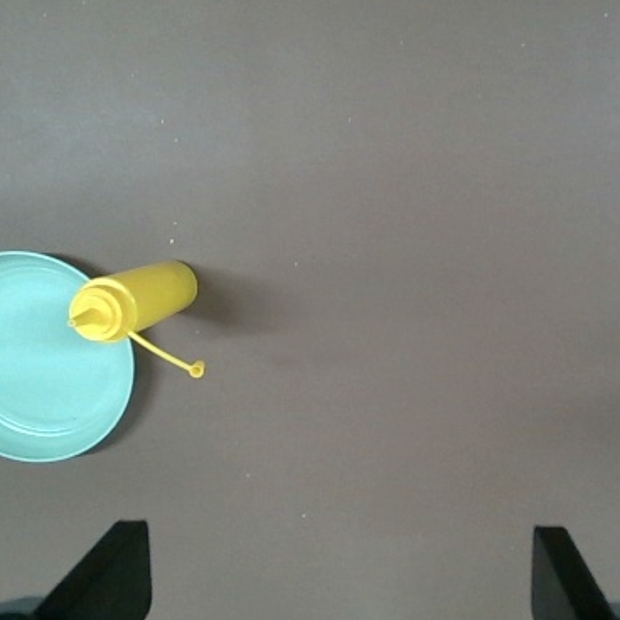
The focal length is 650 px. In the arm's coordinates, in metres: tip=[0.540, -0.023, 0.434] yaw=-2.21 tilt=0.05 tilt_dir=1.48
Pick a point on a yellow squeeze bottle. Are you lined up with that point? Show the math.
Yellow squeeze bottle: pixel (122, 304)
Where the gripper would land: (394, 299)
Error right in the image ≈ -0.192 m
Error up in the image ≈ 0.018 m
Image right, in the arm's axes = (cos(yaw), sin(yaw)) = (cos(-2.21), sin(-2.21)) = (-0.597, -0.803)
Image up, in the arm's axes = (-sin(yaw), cos(yaw)) = (0.803, -0.597)
Move = error right × image right + error up × image up = -0.192 × (-0.597, -0.803) + 0.018 × (0.803, -0.597) = (0.129, 0.143) m
Target = tip + move = (0.540, -0.023) + (0.129, 0.143) = (0.669, 0.120) m
Distance to move = √(0.129² + 0.143²) = 0.193 m
Lined up (within 0.02 m)? 0.193 ≥ 0.02, so no
